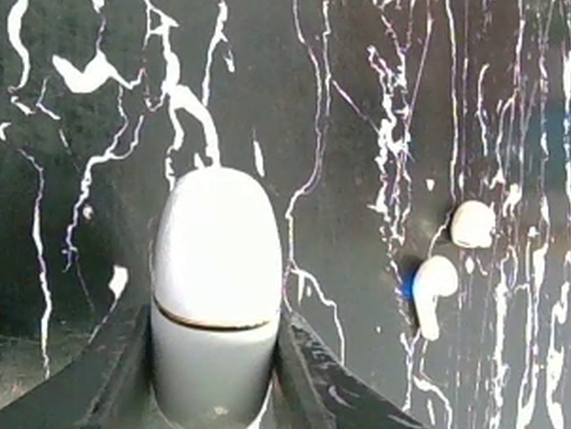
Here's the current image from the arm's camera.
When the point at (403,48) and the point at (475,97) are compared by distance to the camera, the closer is the point at (403,48).
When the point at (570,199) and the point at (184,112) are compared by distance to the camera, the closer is the point at (184,112).
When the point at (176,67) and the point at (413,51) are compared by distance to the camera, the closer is the point at (176,67).
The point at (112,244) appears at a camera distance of 168 mm.
